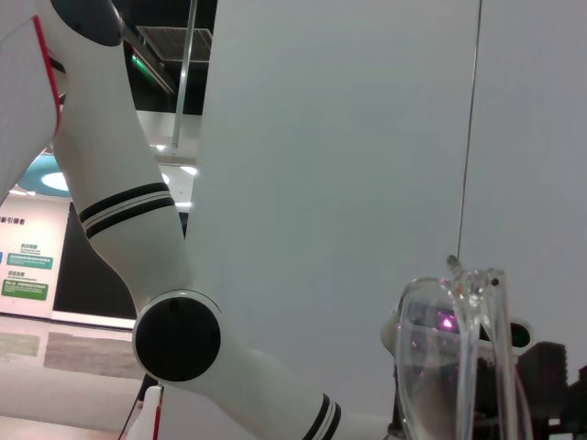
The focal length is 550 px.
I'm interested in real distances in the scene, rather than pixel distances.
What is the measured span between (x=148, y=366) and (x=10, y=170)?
17.4 cm

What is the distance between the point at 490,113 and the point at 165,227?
515 millimetres

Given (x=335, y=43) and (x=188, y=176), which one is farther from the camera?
(x=188, y=176)

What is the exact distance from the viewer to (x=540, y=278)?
2.367 ft

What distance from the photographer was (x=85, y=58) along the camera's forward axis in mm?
394

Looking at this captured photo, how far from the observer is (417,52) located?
782 mm

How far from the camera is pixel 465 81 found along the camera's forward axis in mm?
771

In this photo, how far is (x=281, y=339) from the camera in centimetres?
74.4

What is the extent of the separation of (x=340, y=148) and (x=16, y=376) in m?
3.781

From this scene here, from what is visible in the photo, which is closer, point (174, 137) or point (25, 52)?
point (25, 52)

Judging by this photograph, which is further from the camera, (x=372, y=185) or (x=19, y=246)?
(x=19, y=246)

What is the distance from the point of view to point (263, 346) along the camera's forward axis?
0.745 meters

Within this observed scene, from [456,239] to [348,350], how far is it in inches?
8.07

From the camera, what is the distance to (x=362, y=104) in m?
0.780

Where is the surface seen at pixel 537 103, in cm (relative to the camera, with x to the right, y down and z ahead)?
(32.0, -16.0, 75.5)

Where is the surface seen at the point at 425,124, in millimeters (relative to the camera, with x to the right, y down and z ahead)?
(173, -134, 768)

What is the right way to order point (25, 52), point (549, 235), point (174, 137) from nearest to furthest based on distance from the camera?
point (25, 52) < point (549, 235) < point (174, 137)

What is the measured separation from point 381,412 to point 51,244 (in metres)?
5.170

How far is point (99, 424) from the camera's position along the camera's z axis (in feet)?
10.472

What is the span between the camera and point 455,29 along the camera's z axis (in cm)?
78.2

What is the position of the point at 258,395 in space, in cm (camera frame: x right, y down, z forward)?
(-3.3, 13.6, 43.7)

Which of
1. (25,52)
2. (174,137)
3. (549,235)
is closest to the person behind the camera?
(25,52)

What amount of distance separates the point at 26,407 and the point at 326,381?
320.0 centimetres
